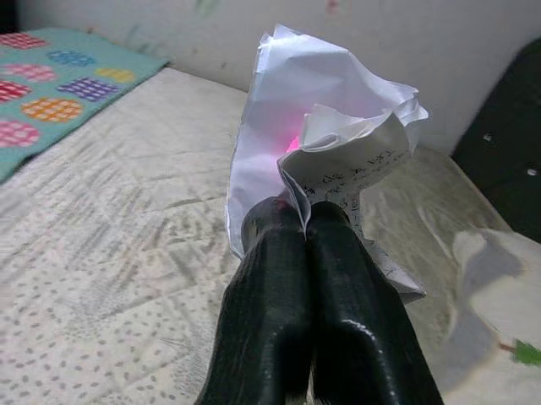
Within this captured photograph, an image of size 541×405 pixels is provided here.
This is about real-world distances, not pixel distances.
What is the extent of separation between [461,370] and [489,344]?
5.6cm

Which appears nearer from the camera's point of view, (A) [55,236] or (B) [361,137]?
(B) [361,137]

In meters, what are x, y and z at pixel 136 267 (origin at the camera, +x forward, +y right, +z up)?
(0.526, -0.203, -0.103)

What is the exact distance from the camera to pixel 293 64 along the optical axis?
0.107 meters

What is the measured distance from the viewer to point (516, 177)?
104.6cm

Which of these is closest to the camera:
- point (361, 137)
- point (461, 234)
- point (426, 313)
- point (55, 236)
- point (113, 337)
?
point (361, 137)

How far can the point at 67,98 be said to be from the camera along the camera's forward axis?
87.2cm

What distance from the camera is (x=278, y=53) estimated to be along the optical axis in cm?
10.5

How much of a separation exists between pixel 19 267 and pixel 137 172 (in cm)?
29.4

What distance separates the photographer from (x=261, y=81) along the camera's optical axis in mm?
111

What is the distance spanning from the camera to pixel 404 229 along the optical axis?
849 mm

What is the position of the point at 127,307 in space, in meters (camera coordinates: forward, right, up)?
(0.467, -0.193, -0.147)

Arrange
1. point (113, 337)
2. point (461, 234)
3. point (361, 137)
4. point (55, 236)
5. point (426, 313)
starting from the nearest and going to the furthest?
point (361, 137)
point (113, 337)
point (55, 236)
point (426, 313)
point (461, 234)

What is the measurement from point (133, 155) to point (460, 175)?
1103 mm

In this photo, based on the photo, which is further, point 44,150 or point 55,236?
point 44,150

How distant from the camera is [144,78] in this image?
43.86 inches

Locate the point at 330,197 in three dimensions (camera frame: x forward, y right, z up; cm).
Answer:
(10.7, 1.9, 0.0)

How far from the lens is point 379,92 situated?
4.31 inches

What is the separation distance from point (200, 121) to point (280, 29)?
91.0 centimetres

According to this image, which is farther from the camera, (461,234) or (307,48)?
(461,234)

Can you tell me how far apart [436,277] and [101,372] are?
648mm

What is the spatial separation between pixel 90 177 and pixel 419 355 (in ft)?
2.325

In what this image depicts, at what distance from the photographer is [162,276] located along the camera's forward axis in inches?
20.73
